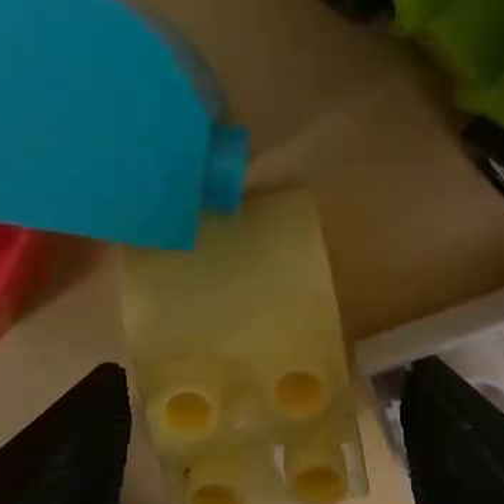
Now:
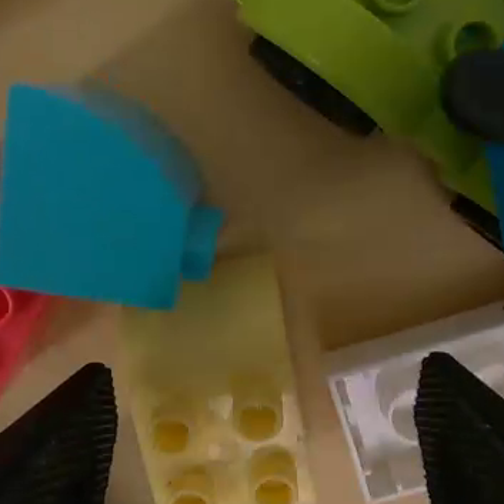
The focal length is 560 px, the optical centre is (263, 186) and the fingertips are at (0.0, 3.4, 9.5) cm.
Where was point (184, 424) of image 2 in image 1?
[205, 398]
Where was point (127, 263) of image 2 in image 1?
[129, 187]
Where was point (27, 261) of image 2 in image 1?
out of view
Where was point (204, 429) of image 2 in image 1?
[231, 404]
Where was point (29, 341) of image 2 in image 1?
[8, 297]
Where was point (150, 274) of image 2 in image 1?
[162, 204]
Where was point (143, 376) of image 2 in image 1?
[154, 339]
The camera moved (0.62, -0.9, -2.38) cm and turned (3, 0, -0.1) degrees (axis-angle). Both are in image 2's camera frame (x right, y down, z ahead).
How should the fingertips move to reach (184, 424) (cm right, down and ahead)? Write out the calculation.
In image 1: (205, 398)
Lens distortion: small
Without the rotation = (205, 398) rotated by (-3, 0, 0.1) degrees = (203, 432)
Parallax in x = 203 - 184 = 19 px
Pixels from centre = 203 - 263 = -60 px
Depth = (focal length * move right - pixels from centre * move ahead) / parallax = (560 * 0.62 - (-60) * (-2.38)) / 19 = (347.2 - 142.8) / 19 = 204.4 / 19 = 10.8 cm
Right of the camera = (x - centre x) * depth / focal length = (184 - 263) * 10.8 / 560 = -1.5 cm
Down from the camera = (y - centre y) * depth / focal length = (424 - 186) * 10.8 / 560 = 4.6 cm
From the fingertips = (right, down, depth) - fingertips = (-1.5, 4.6, 10.8) - (0.0, 3.4, 9.5) = (-1.5, 1.2, 1.3) cm
Would the fingertips close on that exact spot? maybe
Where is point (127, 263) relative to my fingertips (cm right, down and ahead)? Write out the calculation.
In image 1: (129, 187)
Lens distortion: small
Without the rotation = (129, 187) rotated by (-3, 0, 0.1) degrees = (129, 216)
Parallax in y = 216 - 263 = -47 px
Pixels from centre = 216 - 186 = 30 px
Depth = (focal length * move down - pixels from centre * move ahead) / parallax = (560 * (-0.9) - 30 * (-2.38)) / (-47) = (-504 - (-71.4)) / (-47) = -432.6 / (-47) = 9.2 cm
Right of the camera = (x - centre x) * depth / focal length = (127 - 263) * 9.2 / 560 = -2.2 cm
Down from the camera = (y - centre y) * depth / focal length = (263 - 186) * 9.2 / 560 = 1.3 cm
From the fingertips = (right, down, depth) - fingertips = (-2.2, 1.3, 9.2) - (0.0, 3.4, 9.5) = (-2.2, -2.1, -0.3) cm
Would the fingertips close on that exact spot? no
